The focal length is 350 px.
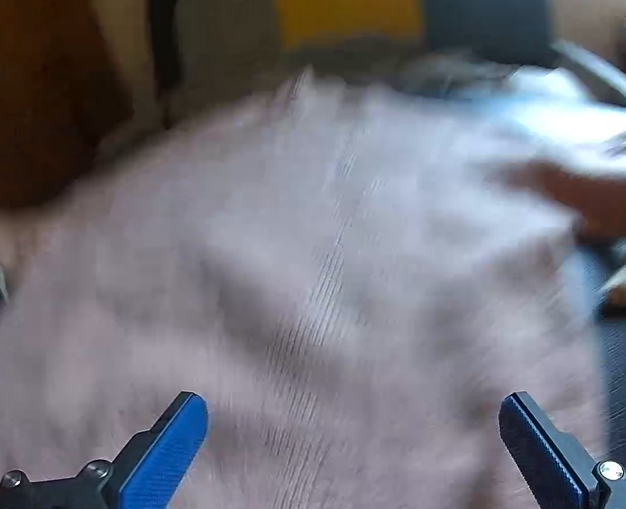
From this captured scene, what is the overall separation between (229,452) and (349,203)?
188 mm

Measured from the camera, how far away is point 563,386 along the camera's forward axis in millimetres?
120

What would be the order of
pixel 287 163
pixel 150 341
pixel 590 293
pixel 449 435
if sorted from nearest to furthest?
pixel 449 435, pixel 590 293, pixel 150 341, pixel 287 163

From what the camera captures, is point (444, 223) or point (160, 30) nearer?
point (444, 223)

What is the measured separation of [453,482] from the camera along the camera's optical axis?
0.10 metres

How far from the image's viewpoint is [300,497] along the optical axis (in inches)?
4.46

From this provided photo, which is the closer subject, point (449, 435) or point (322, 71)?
point (449, 435)

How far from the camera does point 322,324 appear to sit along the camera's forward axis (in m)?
0.18

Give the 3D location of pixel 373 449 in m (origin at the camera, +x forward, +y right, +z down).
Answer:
(0.124, 0.023, 0.077)

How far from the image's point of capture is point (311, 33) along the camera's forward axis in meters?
0.88

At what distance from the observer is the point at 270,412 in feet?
0.48

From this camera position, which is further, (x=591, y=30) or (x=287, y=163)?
(x=591, y=30)

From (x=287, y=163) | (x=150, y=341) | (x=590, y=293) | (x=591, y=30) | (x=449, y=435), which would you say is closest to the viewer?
(x=449, y=435)

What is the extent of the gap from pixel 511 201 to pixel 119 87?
169.2 cm

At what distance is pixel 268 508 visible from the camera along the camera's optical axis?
0.11 meters

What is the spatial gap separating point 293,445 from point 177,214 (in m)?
0.26

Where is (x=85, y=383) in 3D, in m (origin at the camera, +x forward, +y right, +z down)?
(0.192, -0.157, 0.081)

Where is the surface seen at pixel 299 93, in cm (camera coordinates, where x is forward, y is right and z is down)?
(47.1, -2.4, -23.0)

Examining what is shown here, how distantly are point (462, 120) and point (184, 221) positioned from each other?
0.34m

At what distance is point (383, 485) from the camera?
0.11 m

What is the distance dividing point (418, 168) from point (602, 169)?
15.0 cm

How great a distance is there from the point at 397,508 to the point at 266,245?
18.3 centimetres

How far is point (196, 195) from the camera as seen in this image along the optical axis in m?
0.35
